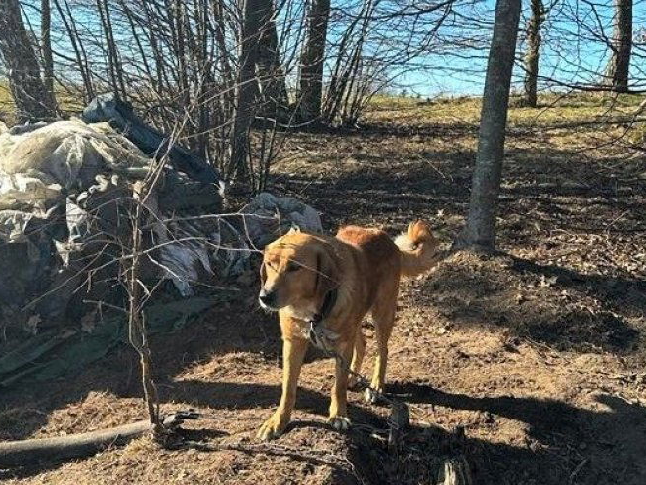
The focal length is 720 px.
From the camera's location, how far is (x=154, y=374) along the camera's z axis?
5.28 metres

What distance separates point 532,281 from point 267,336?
2.43 m

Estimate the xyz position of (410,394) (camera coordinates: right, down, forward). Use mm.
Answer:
(589, 1017, 4794)

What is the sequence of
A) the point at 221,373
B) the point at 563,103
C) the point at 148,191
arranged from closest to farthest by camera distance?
1. the point at 148,191
2. the point at 221,373
3. the point at 563,103

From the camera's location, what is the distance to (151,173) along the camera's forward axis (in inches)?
135

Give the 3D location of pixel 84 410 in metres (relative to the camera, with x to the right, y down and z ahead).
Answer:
(-1.58, 1.11, 4.75)

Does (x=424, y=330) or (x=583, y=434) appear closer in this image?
(x=583, y=434)

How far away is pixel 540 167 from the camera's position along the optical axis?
9673mm

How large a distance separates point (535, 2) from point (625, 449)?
5.04 m

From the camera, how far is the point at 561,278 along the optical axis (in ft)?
21.2

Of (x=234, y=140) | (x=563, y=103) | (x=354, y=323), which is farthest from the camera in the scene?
(x=563, y=103)

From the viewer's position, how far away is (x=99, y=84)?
8.31 metres

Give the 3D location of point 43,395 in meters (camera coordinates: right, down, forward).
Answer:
(-1.97, 1.08, 5.05)

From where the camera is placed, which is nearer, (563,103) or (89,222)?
(89,222)

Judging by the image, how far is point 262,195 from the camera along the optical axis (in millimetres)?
7261

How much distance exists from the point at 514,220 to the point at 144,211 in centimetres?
402

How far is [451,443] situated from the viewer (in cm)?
405

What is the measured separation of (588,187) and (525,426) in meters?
5.11

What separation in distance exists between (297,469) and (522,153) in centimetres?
786

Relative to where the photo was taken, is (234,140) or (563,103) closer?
(234,140)

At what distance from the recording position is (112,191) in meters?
6.15

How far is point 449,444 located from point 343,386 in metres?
0.68

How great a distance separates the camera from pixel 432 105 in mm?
15176
